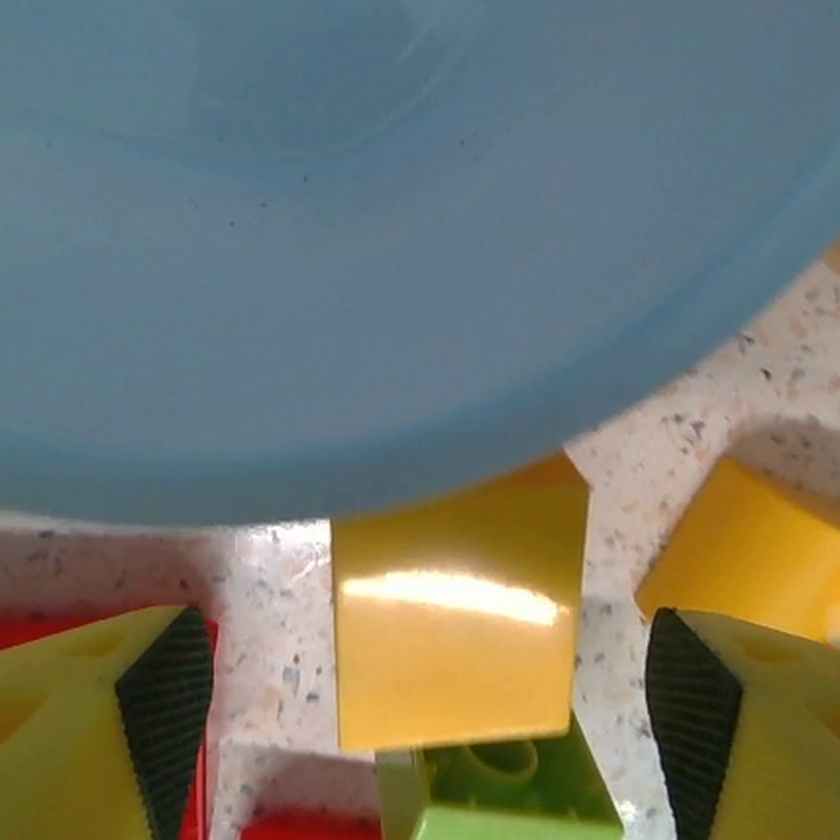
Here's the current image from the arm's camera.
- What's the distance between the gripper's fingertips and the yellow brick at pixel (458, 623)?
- About 0.005 m from the yellow brick at pixel (458, 623).
